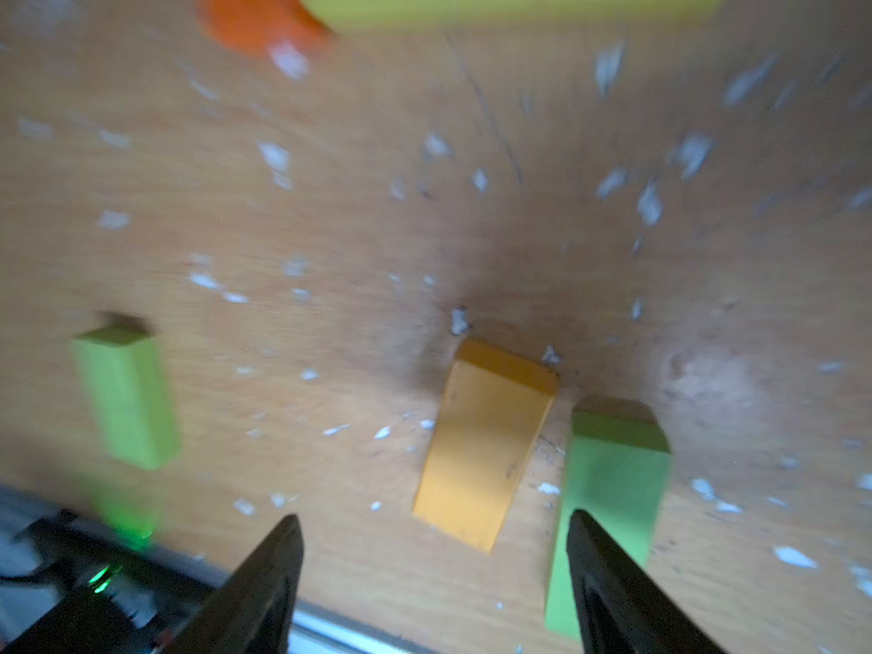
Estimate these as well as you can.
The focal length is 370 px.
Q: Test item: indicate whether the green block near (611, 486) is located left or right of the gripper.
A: right
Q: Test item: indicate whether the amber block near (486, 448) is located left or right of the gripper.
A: right
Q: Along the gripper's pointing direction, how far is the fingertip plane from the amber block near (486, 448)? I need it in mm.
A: around 17 millimeters
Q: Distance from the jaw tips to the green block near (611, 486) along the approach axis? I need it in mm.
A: around 8 millimeters
